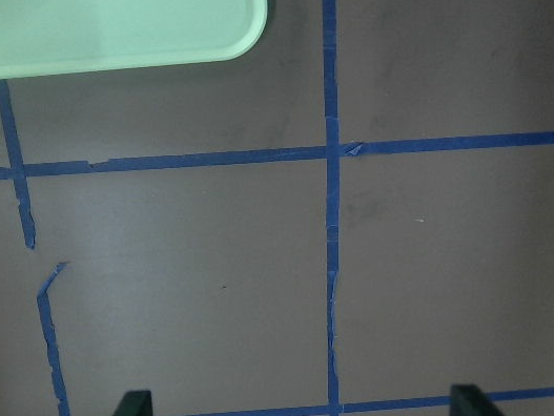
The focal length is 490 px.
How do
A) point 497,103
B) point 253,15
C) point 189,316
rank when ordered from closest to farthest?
point 253,15, point 497,103, point 189,316

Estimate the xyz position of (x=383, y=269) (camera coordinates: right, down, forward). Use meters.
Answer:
(0.089, 0.052, 0.413)

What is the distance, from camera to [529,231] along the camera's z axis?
0.41m

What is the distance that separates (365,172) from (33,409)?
14.05 inches

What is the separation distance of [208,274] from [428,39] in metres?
0.25

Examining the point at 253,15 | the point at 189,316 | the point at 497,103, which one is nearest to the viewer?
the point at 253,15

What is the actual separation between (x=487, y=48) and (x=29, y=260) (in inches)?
15.39

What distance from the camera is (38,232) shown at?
38.2 cm

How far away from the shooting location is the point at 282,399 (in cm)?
44.0

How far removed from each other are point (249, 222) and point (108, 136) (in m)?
0.13

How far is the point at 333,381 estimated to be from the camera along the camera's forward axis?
17.28 inches

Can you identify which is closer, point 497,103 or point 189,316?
point 497,103

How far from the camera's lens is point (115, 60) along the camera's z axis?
0.34 m

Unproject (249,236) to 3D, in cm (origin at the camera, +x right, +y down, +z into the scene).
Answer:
(-2.2, 2.4, 39.6)

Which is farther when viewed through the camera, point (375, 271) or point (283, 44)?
point (375, 271)

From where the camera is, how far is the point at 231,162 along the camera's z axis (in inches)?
14.93

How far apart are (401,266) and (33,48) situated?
0.33 meters

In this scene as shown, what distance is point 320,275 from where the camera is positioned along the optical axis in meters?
0.41

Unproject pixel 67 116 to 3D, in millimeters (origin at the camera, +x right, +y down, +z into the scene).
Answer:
(-156, -69, 361)

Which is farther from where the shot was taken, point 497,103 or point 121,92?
point 497,103

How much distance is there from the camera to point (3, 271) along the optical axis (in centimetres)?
38.8

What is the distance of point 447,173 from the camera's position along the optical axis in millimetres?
395

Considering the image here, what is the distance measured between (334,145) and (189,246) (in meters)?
0.14
